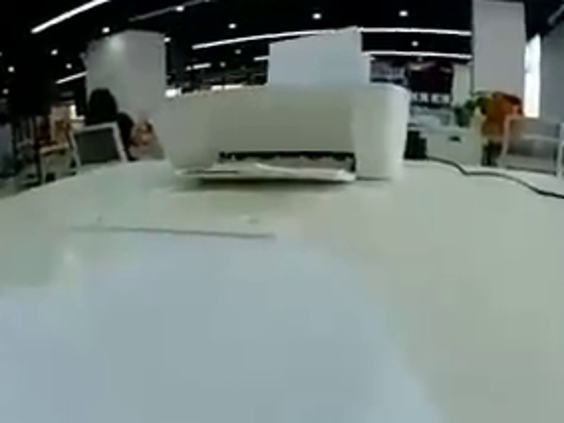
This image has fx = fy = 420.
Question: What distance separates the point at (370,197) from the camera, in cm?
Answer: The point at (370,197) lies at roughly 49.2 centimetres from the camera.

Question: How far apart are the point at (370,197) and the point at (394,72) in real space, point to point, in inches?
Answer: The straight-line distance between the point at (370,197) and the point at (394,72) is 225.7 inches.

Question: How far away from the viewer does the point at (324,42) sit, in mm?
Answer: Measured from the camera, the point at (324,42) is 897 millimetres away.

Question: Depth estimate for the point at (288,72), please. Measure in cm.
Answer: From the viewpoint of this photo, the point at (288,72) is 91.1 centimetres away.

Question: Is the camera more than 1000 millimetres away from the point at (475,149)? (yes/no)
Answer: yes

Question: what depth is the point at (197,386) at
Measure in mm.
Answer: Measured from the camera, the point at (197,386) is 156 millimetres away.

